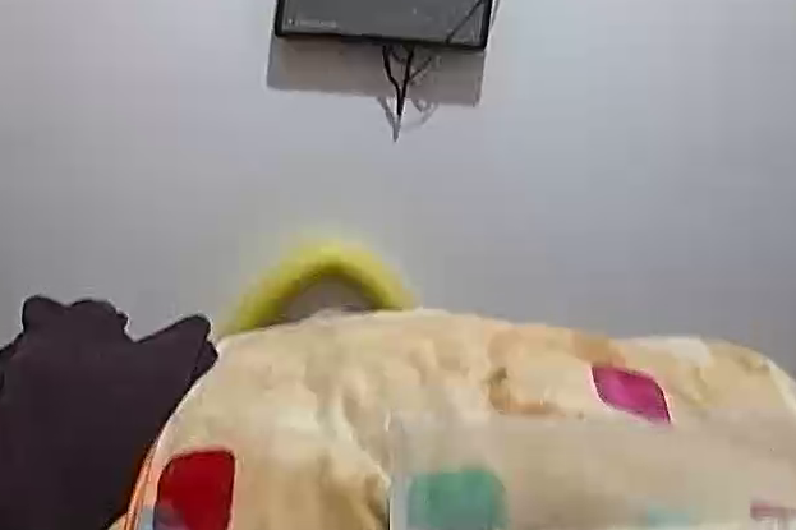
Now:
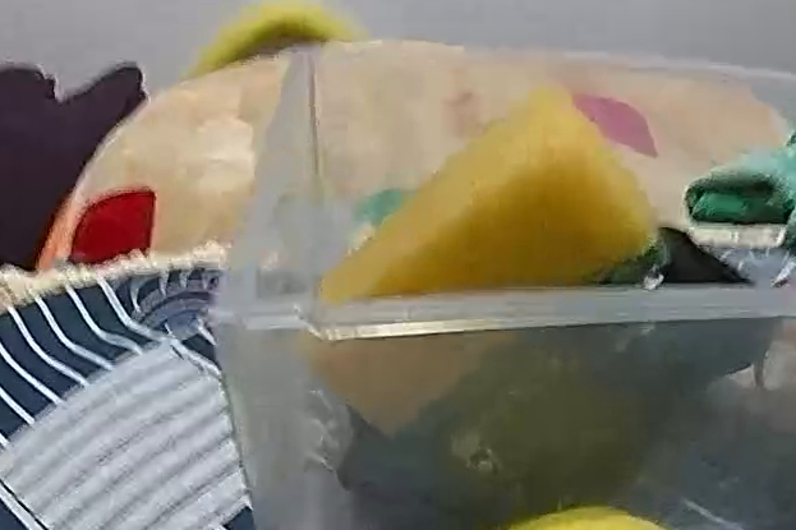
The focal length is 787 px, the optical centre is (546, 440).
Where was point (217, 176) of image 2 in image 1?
[289, 445]
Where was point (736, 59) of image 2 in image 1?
[748, 295]
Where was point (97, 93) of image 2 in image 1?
[169, 339]
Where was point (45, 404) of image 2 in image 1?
out of view
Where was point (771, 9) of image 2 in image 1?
[779, 244]
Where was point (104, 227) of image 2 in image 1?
[189, 483]
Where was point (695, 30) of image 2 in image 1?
[709, 269]
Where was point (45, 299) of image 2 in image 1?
out of view
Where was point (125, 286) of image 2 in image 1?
out of view
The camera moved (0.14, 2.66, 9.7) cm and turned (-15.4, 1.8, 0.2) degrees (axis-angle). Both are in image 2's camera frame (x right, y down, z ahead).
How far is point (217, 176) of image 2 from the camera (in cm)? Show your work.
Match in image 1: (289, 445)
Lens distortion: too large to triangulate
Depth: about 51.7 cm
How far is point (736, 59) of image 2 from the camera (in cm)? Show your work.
Match in image 1: (748, 295)
Lens distortion: too large to triangulate
Depth: about 147.1 cm
